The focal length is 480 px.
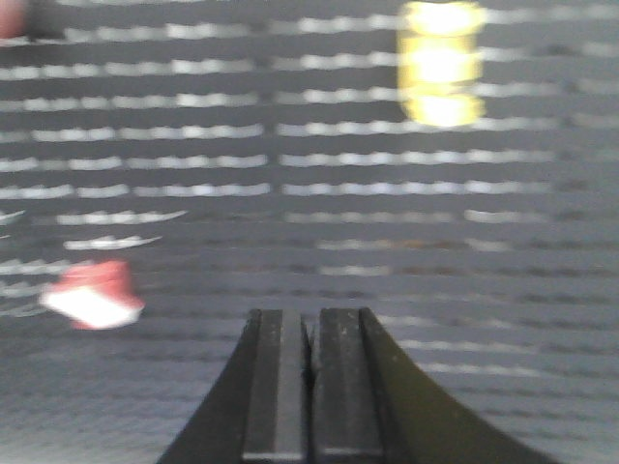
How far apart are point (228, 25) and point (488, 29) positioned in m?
0.118

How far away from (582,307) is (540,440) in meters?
0.099

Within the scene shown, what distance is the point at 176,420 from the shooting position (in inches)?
13.70

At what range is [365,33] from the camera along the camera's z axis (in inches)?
8.66

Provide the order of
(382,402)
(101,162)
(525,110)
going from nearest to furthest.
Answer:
(382,402) → (525,110) → (101,162)

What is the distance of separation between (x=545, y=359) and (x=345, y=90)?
7.39 inches

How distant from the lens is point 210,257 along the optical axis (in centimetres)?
28.2

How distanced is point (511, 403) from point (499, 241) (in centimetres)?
11.0

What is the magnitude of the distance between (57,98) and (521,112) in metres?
0.235

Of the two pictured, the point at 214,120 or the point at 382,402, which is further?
the point at 214,120

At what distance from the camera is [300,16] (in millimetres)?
222

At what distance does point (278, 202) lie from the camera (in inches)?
10.27

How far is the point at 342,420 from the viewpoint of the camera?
7.5cm

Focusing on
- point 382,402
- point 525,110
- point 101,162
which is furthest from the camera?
point 101,162

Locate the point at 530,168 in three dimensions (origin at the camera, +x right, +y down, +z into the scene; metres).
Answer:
(0.106, -0.023, 0.231)

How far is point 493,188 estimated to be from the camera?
238 millimetres

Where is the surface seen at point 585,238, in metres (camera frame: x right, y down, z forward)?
(0.137, 0.011, 0.240)

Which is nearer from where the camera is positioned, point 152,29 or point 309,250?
point 152,29

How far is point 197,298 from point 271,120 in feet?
0.403

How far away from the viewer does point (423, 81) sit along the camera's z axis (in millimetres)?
223

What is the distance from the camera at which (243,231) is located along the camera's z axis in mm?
272

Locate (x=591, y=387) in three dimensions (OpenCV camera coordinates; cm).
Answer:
(16.1, 9.7, 27.6)

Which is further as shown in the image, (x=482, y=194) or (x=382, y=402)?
(x=482, y=194)
